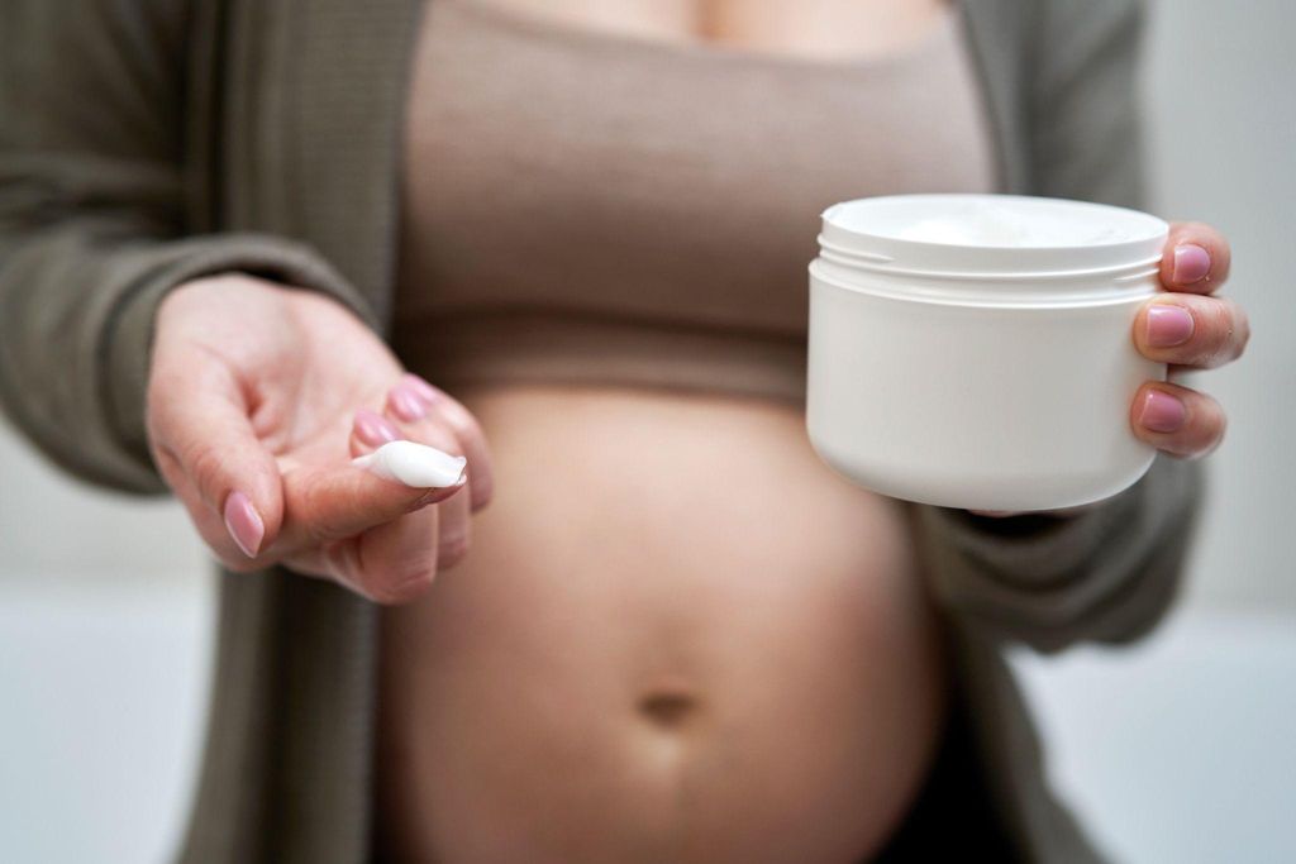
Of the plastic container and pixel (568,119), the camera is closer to the plastic container.
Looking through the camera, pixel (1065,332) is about 51.1 cm away.
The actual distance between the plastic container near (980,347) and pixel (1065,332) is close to 2.4 cm.
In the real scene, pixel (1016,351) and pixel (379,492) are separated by 18.5 cm, point to point.
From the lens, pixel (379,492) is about 53.3 cm away.
